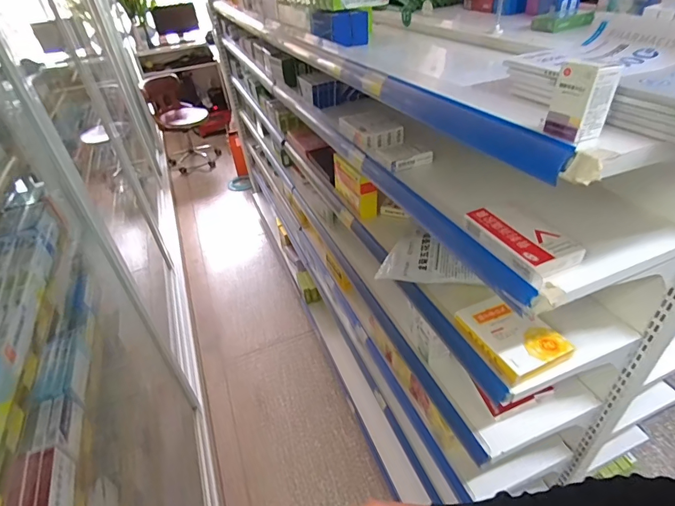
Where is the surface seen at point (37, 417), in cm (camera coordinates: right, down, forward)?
(-57.1, 31.2, 76.4)

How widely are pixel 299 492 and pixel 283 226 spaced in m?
1.318

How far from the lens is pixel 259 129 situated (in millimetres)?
2213

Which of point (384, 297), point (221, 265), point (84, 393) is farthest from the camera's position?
point (221, 265)

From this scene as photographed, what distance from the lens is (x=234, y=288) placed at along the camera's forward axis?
7.703 ft

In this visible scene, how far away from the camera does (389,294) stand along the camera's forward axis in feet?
3.460

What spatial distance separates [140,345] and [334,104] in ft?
3.395

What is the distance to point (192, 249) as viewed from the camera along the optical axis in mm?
2782

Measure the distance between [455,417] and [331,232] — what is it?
0.723m

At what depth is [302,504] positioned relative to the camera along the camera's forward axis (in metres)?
1.357

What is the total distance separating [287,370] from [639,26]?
165.6 cm

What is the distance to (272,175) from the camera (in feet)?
7.015

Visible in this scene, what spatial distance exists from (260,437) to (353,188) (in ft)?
3.603

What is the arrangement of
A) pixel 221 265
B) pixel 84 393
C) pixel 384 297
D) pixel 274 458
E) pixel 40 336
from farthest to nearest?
pixel 221 265, pixel 274 458, pixel 384 297, pixel 84 393, pixel 40 336

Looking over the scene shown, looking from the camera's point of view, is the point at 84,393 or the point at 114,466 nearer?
the point at 84,393

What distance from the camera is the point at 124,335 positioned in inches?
51.29

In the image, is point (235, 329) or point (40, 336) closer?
point (40, 336)

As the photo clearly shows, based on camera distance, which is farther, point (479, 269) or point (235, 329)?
point (235, 329)

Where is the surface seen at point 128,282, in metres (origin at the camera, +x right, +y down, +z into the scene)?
(-0.594, 0.084, 1.142)

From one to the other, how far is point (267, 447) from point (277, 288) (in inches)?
36.54

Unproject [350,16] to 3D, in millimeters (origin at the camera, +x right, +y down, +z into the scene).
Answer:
(28, -527, 890)

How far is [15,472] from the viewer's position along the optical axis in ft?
2.197

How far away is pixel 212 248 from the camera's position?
2.777 metres
